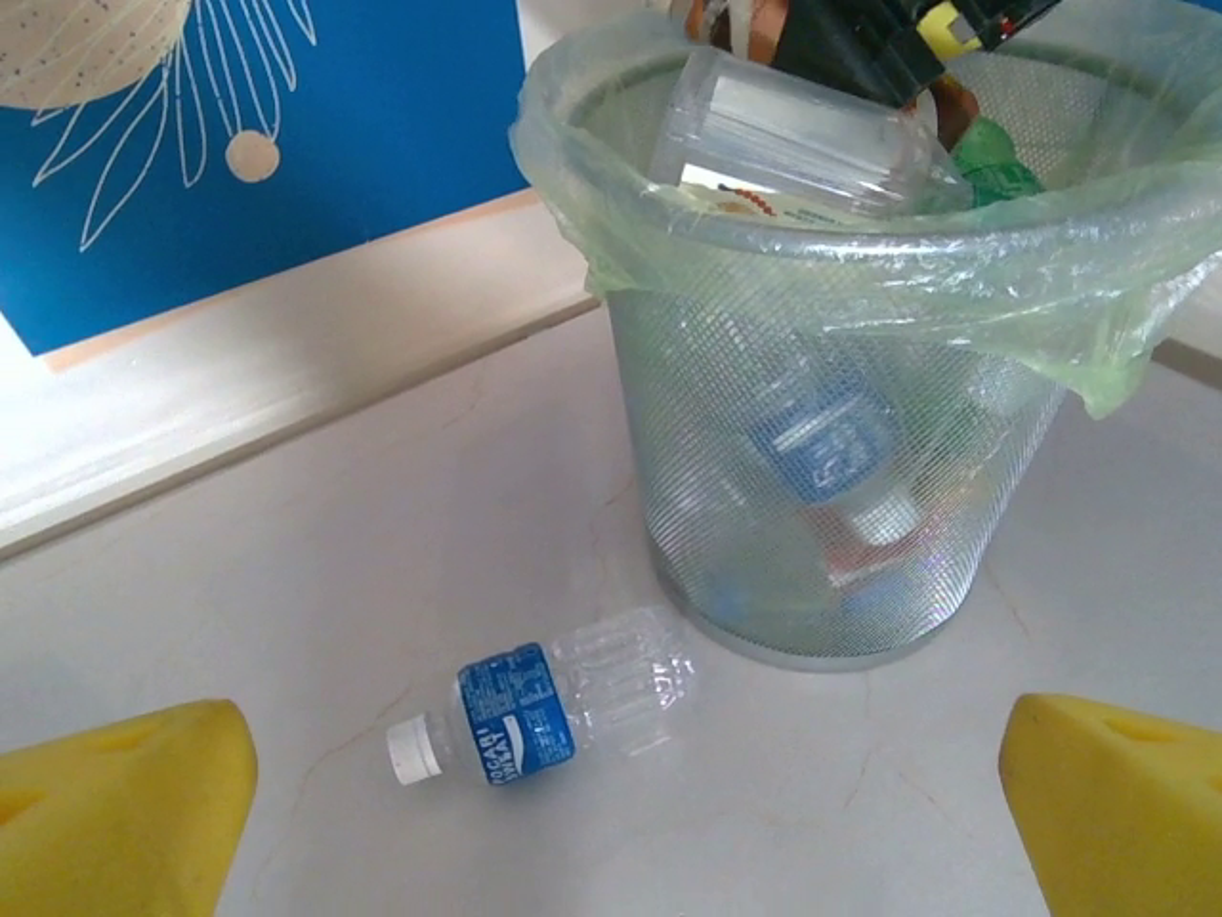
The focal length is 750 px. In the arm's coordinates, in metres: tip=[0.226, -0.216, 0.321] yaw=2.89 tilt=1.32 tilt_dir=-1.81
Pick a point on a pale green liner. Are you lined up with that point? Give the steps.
Pale green liner: at (1127, 325)
Going straight down, the gripper lands: below the picture
Error right in the picture: about 0.183 m
Error up in the picture: about 0.188 m
Picture right, in the arm's axes = (cos(yaw), sin(yaw)) = (cos(2.89), sin(2.89)) = (-0.969, 0.249)
Picture up, in the arm's axes = (-sin(yaw), cos(yaw)) = (-0.249, -0.969)
Move = error right * picture right + error up * picture up = 0.183 * (-0.969, 0.249) + 0.188 * (-0.249, -0.969) = (-0.224, -0.137) m
New position = tip + move = (0.226, -0.216) + (-0.224, -0.137) = (0.002, -0.353) m
Length of the move = sqrt((-0.224)^2 + (-0.137)^2) = 0.263 m
Lined up (within 0.02 m)? 0.263 >= 0.02, so no
